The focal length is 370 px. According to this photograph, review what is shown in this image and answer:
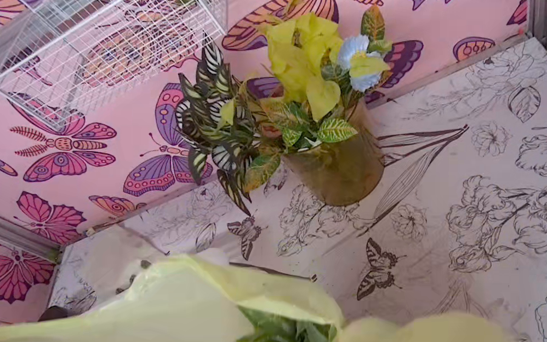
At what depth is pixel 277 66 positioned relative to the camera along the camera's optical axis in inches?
20.29

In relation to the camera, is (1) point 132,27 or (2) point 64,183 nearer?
(1) point 132,27

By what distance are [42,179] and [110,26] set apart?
1.388 feet

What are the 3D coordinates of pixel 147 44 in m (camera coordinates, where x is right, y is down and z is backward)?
(-0.191, -0.183, -0.611)

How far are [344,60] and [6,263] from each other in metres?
0.922

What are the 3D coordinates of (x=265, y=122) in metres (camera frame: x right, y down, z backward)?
(-0.007, -0.060, -0.503)

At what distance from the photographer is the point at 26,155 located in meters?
0.806

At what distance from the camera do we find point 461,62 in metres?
0.652

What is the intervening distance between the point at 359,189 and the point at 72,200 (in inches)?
26.62

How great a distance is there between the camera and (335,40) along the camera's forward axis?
47.0 centimetres

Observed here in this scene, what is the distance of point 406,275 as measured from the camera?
1.651 feet

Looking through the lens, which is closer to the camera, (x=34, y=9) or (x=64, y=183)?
(x=34, y=9)

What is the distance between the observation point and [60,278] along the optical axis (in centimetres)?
92.3

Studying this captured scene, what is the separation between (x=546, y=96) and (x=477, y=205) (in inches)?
7.83

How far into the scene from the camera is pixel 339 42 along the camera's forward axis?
1.537 feet

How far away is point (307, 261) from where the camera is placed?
59.9 centimetres

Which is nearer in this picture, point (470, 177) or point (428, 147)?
point (470, 177)

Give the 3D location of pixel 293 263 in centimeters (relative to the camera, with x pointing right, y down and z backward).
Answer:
(3.7, 14.4, -61.2)

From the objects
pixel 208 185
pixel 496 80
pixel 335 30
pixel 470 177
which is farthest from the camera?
pixel 208 185

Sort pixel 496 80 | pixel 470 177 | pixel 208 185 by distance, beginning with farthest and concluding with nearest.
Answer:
pixel 208 185 > pixel 496 80 > pixel 470 177

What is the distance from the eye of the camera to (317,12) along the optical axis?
59.8 centimetres

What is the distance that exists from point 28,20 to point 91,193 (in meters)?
0.410

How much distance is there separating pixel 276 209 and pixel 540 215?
422mm
